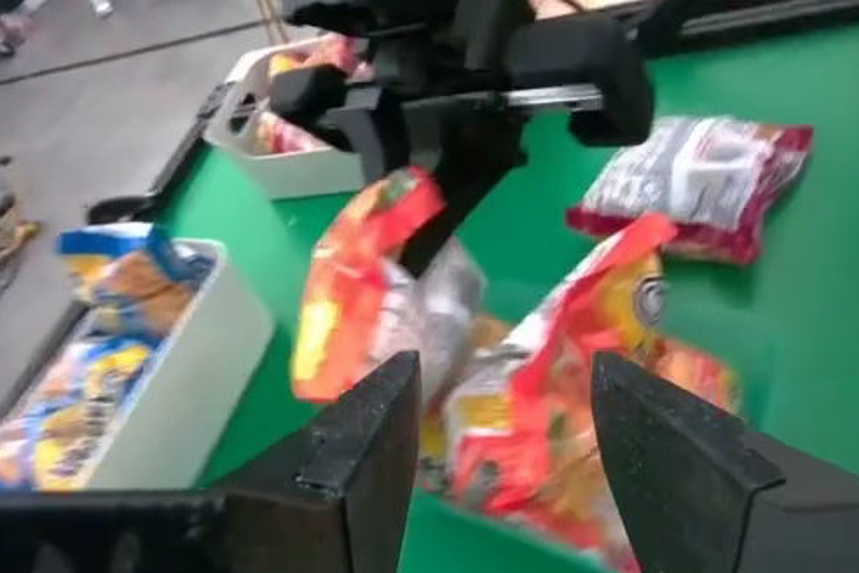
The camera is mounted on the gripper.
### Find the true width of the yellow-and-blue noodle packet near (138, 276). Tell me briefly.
The physical width of the yellow-and-blue noodle packet near (138, 276) comes out to 9.0 cm.

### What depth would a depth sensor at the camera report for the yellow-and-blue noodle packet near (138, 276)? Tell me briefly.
Along the camera's viewing axis, the yellow-and-blue noodle packet near (138, 276) is 36.5 cm out.

